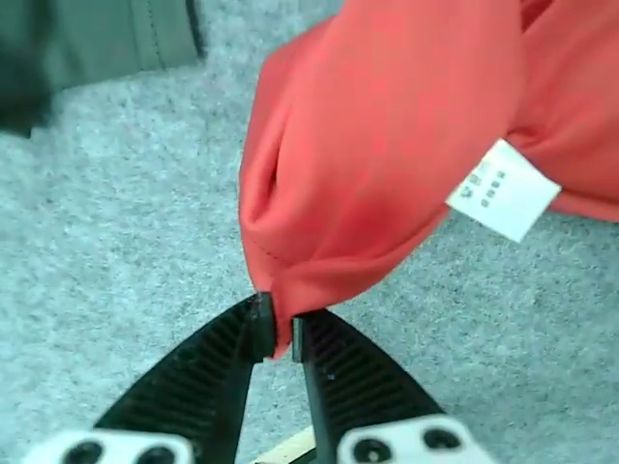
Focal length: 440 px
<question>I need the depth offset of the red shirt at <386, 145> relative to the spot at pixel <215, 378>, please. I need it in cm.</question>
<answer>2.6</answer>
<question>camera to the spot at pixel <490, 236> distance pls
I need it in cm.</question>
<answer>17.2</answer>
<question>8 centimetres: is the spot at pixel <149, 98> farther than that from the camera? Write 1 for yes and 0 for no.</question>
<answer>1</answer>
<question>Report the depth value at the spot at pixel <427, 417>. I need it in cm.</question>
<answer>8.1</answer>
